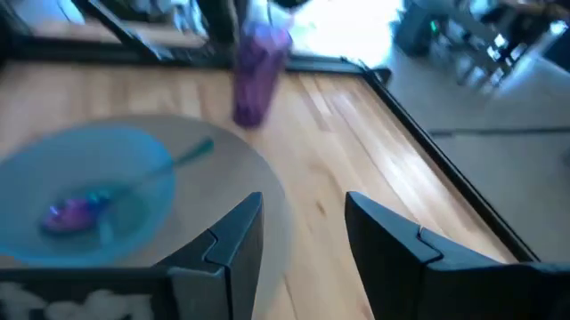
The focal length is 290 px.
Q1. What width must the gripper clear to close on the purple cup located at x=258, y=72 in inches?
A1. 2.6

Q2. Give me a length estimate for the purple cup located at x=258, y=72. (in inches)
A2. 6.8

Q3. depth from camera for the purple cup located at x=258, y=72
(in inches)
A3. 17.0

